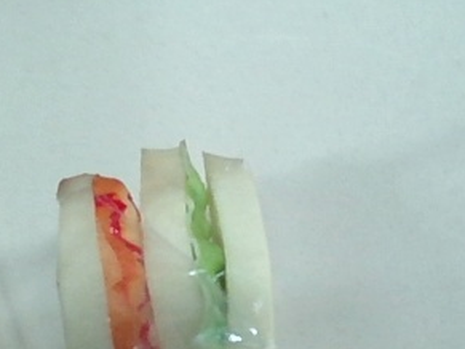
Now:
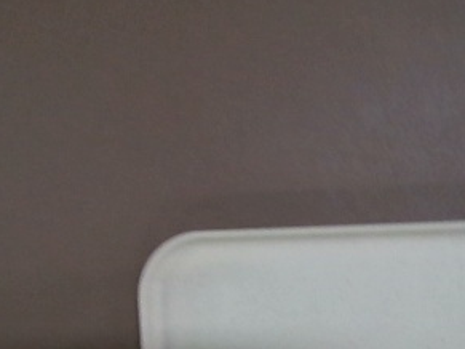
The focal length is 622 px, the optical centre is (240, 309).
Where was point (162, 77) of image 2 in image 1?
out of view
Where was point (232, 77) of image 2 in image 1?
out of view
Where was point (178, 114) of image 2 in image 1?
out of view
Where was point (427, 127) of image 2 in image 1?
out of view
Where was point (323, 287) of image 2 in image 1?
out of view
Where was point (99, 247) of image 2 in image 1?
out of view
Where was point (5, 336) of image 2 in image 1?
out of view
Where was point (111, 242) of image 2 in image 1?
out of view
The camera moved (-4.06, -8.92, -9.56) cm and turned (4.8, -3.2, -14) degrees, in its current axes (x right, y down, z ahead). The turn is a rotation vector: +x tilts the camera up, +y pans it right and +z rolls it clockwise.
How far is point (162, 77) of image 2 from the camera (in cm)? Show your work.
Same point in image 1: out of view, so can't triangulate
Estimated depth ≈ 32.4 cm
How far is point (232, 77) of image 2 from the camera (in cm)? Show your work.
Same point in image 1: out of view, so can't triangulate
Estimated depth ≈ 31.9 cm
